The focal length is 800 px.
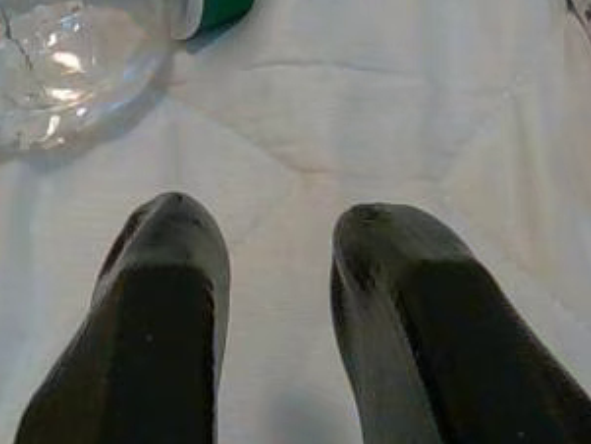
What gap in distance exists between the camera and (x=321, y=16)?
0.214 meters

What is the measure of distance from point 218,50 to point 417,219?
0.121 m

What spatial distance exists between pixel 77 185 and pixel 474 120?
0.100 metres

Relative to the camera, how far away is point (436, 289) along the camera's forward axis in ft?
0.250

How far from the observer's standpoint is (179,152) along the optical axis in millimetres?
187

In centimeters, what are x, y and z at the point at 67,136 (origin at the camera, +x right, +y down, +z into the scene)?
(-5.5, -2.0, 18.4)

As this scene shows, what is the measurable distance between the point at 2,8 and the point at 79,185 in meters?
0.044

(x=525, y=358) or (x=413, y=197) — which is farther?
(x=413, y=197)

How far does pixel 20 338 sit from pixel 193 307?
100 millimetres

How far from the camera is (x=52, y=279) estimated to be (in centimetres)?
16.7

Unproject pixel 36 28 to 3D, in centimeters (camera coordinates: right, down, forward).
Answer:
(-6.1, -4.5, 17.7)

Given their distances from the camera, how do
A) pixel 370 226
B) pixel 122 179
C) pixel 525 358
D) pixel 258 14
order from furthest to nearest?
1. pixel 258 14
2. pixel 122 179
3. pixel 370 226
4. pixel 525 358

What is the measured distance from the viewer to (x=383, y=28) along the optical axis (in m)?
0.216

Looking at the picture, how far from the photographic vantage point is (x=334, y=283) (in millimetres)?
126

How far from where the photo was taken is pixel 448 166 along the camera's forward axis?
0.197m

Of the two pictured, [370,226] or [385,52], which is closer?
[370,226]

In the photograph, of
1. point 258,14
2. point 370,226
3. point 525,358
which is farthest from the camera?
point 258,14

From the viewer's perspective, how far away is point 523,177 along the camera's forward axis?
19.9cm

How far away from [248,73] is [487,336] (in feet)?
0.465

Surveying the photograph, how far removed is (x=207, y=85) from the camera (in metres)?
0.198

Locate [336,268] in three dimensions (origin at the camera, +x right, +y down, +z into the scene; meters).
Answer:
(0.006, 0.006, 0.118)

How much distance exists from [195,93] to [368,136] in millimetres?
44
